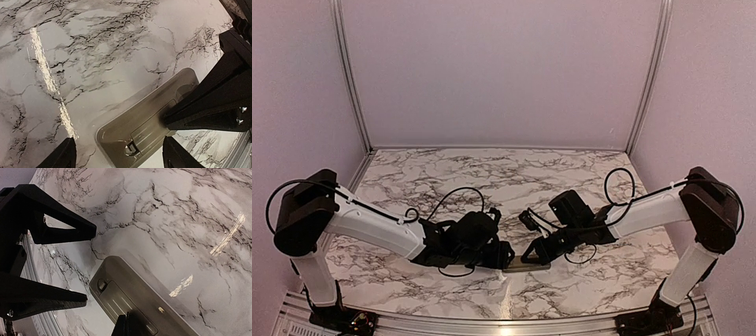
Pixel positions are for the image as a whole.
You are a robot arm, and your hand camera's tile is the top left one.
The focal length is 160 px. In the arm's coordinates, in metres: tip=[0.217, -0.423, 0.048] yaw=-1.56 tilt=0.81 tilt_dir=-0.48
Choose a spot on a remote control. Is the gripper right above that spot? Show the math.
Remote control: pixel (140, 119)
Spot straight below the gripper: (108, 141)
Error right in the picture ~ 0.028 m
Error up in the picture ~ 0.016 m
Picture right, in the arm's axes = (cos(yaw), sin(yaw)) = (cos(-1.56), sin(-1.56)) = (0.011, -1.000)
Picture up, in the arm's axes = (-sin(yaw), cos(yaw)) = (1.000, 0.011)
Move = error right * picture right + error up * picture up = 0.028 * (0.011, -1.000) + 0.016 * (1.000, 0.011) = (0.016, -0.028) m
Target = tip + move = (0.217, -0.423) + (0.016, -0.028) = (0.233, -0.451) m
Length of the move = sqrt(0.016**2 + (-0.028)**2) = 0.032 m
Lined up (within 0.02 m)? 0.032 >= 0.02, so no
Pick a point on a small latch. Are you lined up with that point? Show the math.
Small latch: pixel (129, 149)
Spot straight below the gripper: (108, 141)
Error right in the picture ~ 0.016 m
Error up in the picture ~ -0.008 m
Picture right, in the arm's axes = (cos(yaw), sin(yaw)) = (cos(-1.56), sin(-1.56)) = (0.011, -1.000)
Picture up, in the arm's axes = (-sin(yaw), cos(yaw)) = (1.000, 0.011)
Move = error right * picture right + error up * picture up = 0.016 * (0.011, -1.000) + (-0.008) * (1.000, 0.011) = (-0.008, -0.016) m
Target = tip + move = (0.217, -0.423) + (-0.008, -0.016) = (0.209, -0.439) m
Length of the move = sqrt((-0.008)**2 + (-0.016)**2) = 0.018 m
Lined up (within 0.02 m)? 0.018 < 0.02, so yes
